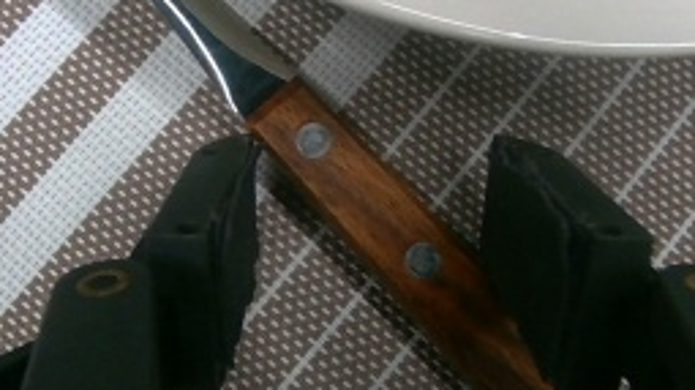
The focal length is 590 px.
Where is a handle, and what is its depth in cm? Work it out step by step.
Location: (426, 268)
Endpoints: (419, 326), (479, 271)
Size in pixels = sqrt((479 - 419)**2 + (326 - 271)**2) = 81 px
Real size ~ 1.3 cm
Depth = focal length * real size / size in pixels = 590 * 1.3 / 81 = 9.5 cm
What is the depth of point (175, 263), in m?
0.069
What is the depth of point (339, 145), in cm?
9.3
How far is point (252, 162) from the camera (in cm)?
9.0
